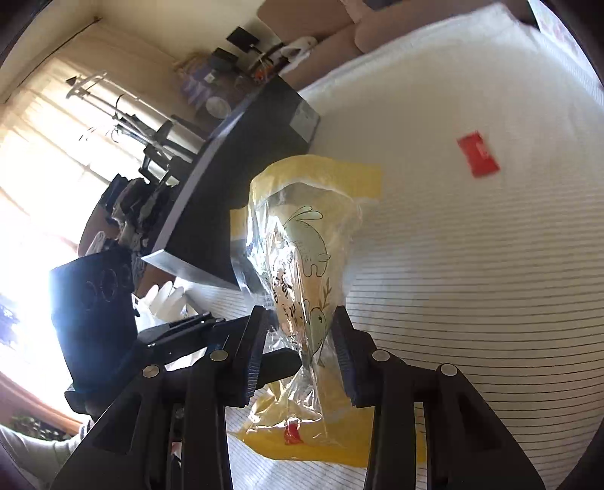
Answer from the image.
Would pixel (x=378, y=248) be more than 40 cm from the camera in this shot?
no

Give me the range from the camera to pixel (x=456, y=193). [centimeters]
about 15 cm

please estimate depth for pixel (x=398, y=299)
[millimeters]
about 154 mm

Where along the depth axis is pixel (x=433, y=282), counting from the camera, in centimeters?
about 14 cm

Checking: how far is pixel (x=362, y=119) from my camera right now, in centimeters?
about 29 cm

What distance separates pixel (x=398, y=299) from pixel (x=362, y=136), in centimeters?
about 22 cm

